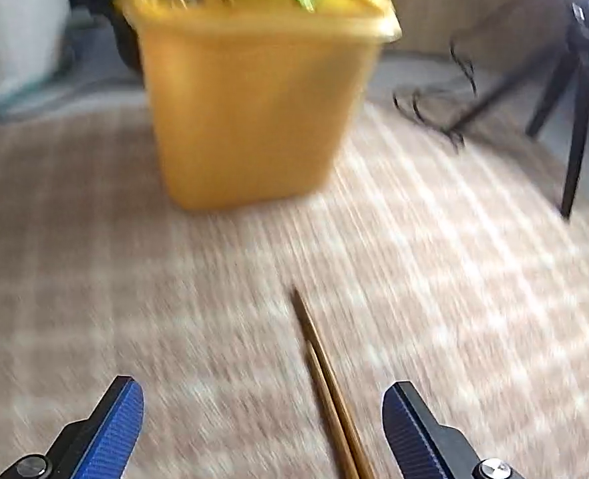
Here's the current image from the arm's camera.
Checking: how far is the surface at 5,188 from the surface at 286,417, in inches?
Roughly 10.2 in

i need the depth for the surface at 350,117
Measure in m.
Roughly 0.248 m

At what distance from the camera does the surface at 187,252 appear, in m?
Roughly 0.244 m

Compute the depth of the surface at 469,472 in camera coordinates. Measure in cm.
Roughly 6.8 cm

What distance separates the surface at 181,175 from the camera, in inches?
Roughly 9.5 in

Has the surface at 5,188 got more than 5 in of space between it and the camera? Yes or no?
Yes

